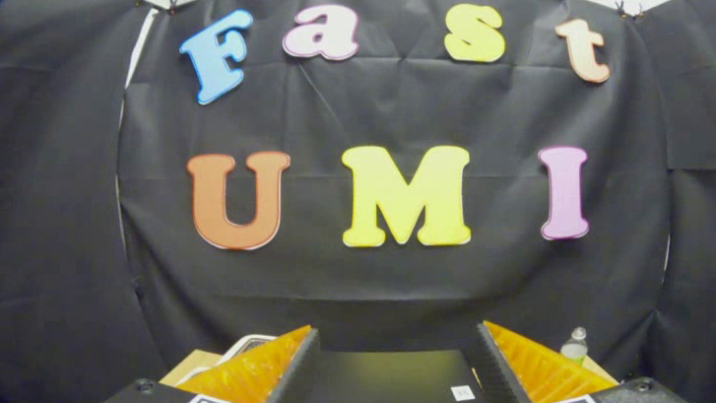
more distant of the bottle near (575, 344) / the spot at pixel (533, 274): spot at pixel (533, 274)
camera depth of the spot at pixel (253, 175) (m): 0.847
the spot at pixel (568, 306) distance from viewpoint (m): 0.744
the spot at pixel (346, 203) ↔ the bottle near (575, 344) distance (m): 0.671
